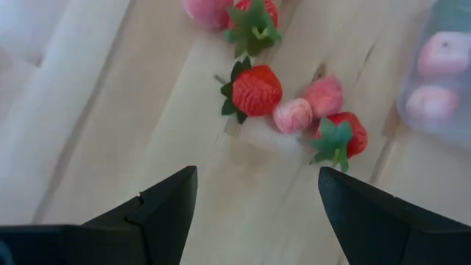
lens-to-red strawberry distance ... 14.3 cm
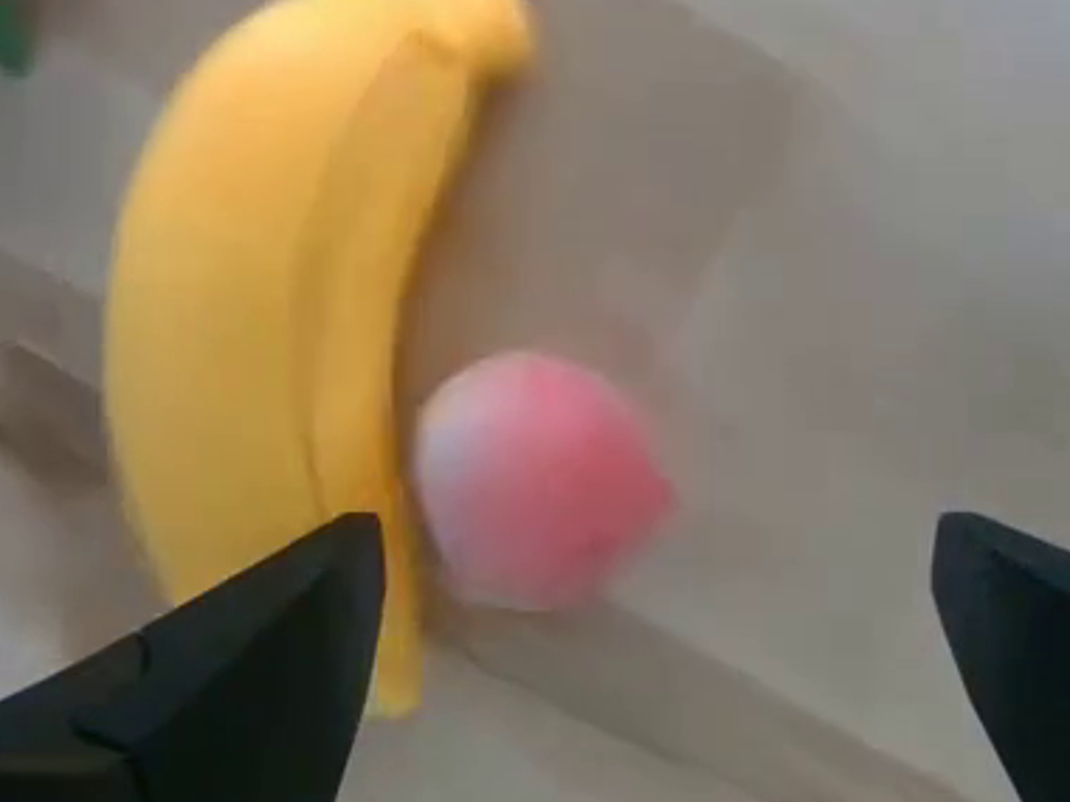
lens-to-pink fruit distance ... 10.5 cm
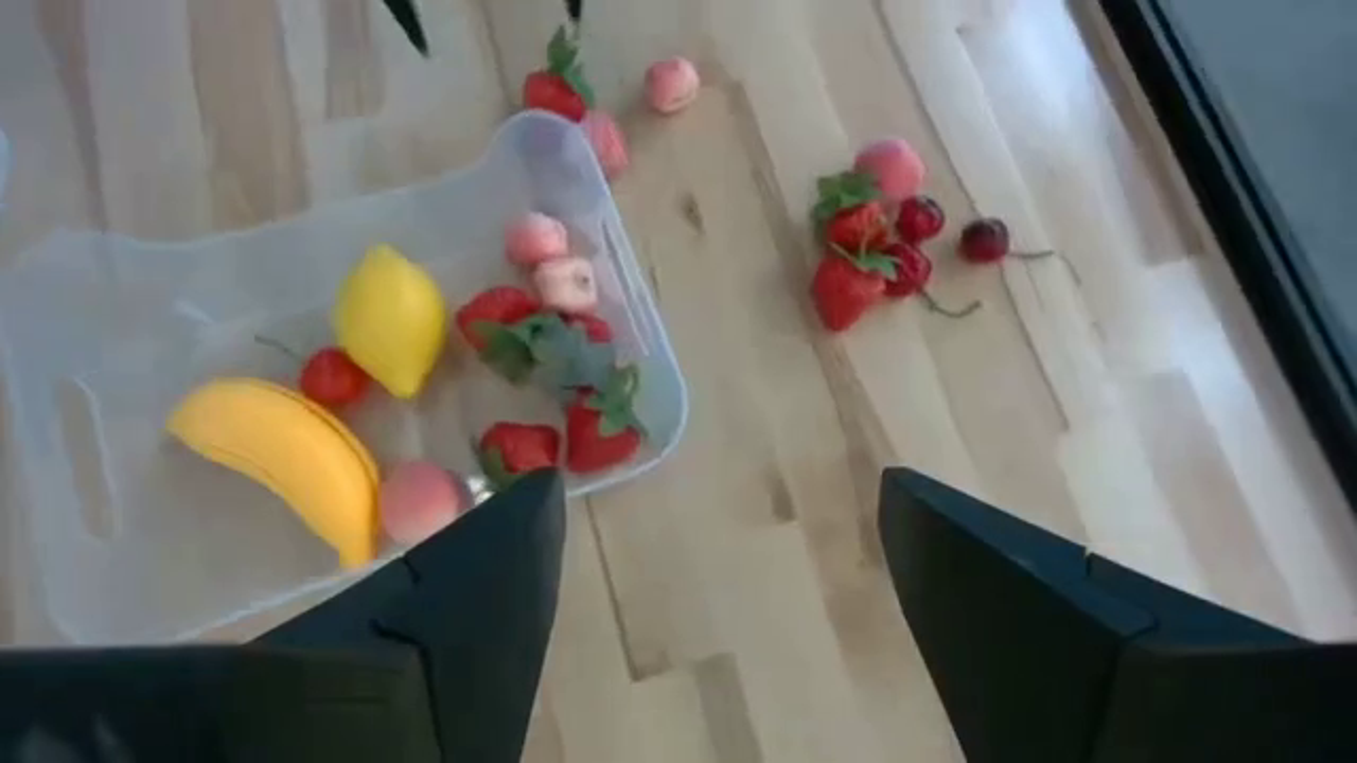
lens-to-lemon distance ... 26.7 cm
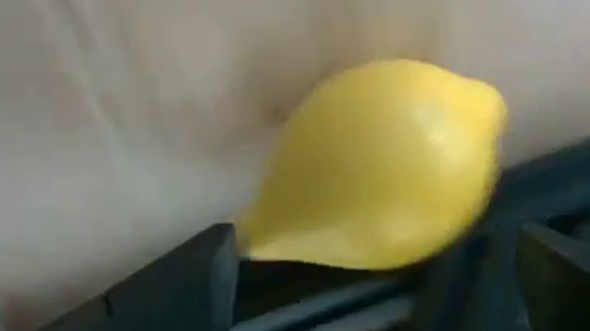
lens-to-yellow lemon distance ... 10.9 cm
